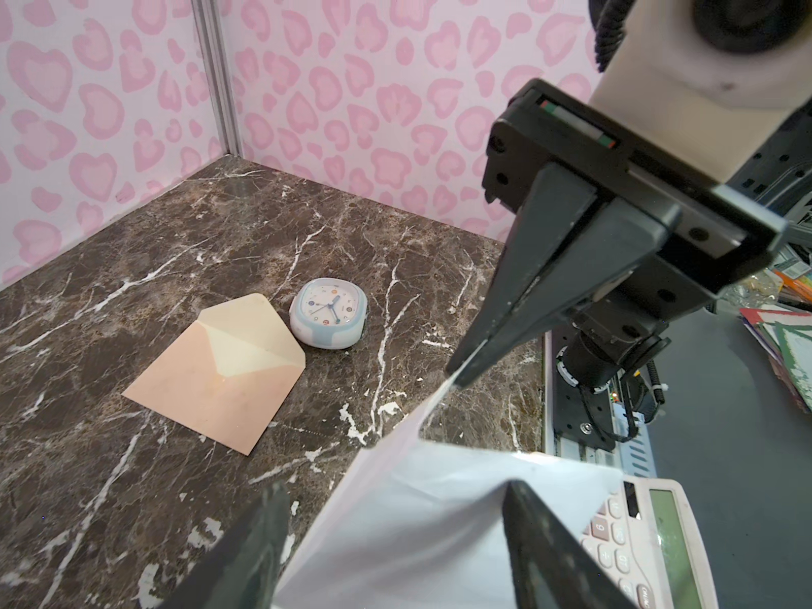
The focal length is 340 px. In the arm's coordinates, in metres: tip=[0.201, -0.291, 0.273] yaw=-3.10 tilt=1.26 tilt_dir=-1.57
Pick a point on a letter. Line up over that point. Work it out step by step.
Letter: pixel (437, 516)
Where the gripper would land: (391, 502)
Gap right in the picture ≈ 0.014 m
Gap up in the picture ≈ -0.002 m
Picture right, in the arm's axes = (cos(yaw), sin(yaw)) = (cos(-3.10), sin(-3.10)) = (-0.999, -0.042)
Picture up, in the arm's axes = (-sin(yaw), cos(yaw)) = (0.042, -0.999)
Move = gap right × picture right + gap up × picture up = 0.014 × (-0.999, -0.042) + (-0.002) × (0.042, -0.999) = (-0.014, 0.001) m
Target = tip + move = (0.201, -0.291) + (-0.014, 0.001) = (0.187, -0.290) m
Distance to move = √((-0.014)² + 0.001²) = 0.014 m
Lined up before the move (within 0.02 m)? 0.014 < 0.02, so yes
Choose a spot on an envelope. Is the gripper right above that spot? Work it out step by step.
Envelope: pixel (215, 379)
Where the gripper would land: (391, 502)
Gap right in the picture ≈ -0.172 m
Gap up in the picture ≈ 0.197 m
Picture right, in the arm's axes = (cos(yaw), sin(yaw)) = (cos(-3.10), sin(-3.10)) = (-0.999, -0.042)
Picture up, in the arm's axes = (-sin(yaw), cos(yaw)) = (0.042, -0.999)
Move = gap right × picture right + gap up × picture up = -0.172 × (-0.999, -0.042) + 0.197 × (0.042, -0.999) = (0.180, -0.190) m
Target = tip + move = (0.201, -0.291) + (0.180, -0.190) = (0.381, -0.481) m
Distance to move = √(0.180² + (-0.190)²) = 0.262 m
Lined up (within 0.02 m)? 0.262 ≥ 0.02, so no
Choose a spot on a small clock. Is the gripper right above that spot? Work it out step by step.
Small clock: pixel (329, 313)
Where the gripper would land: (391, 502)
Gap right in the picture ≈ -0.050 m
Gap up in the picture ≈ 0.278 m
Picture right, in the arm's axes = (cos(yaw), sin(yaw)) = (cos(-3.10), sin(-3.10)) = (-0.999, -0.042)
Picture up, in the arm's axes = (-sin(yaw), cos(yaw)) = (0.042, -0.999)
Move = gap right × picture right + gap up × picture up = -0.050 × (-0.999, -0.042) + 0.278 × (0.042, -0.999) = (0.062, -0.276) m
Target = tip + move = (0.201, -0.291) + (0.062, -0.276) = (0.263, -0.567) m
Distance to move = √(0.062² + (-0.276)²) = 0.283 m
Lined up (within 0.02 m)? 0.283 ≥ 0.02, so no
